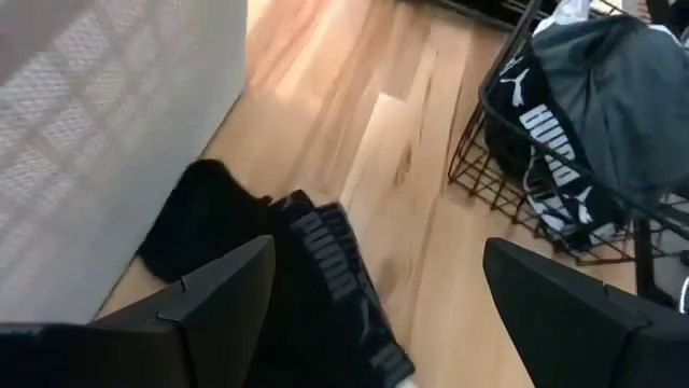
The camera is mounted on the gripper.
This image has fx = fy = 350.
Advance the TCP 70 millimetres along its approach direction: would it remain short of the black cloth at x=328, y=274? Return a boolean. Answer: true
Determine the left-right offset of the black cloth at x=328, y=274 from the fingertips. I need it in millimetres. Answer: Around 25 millimetres left.
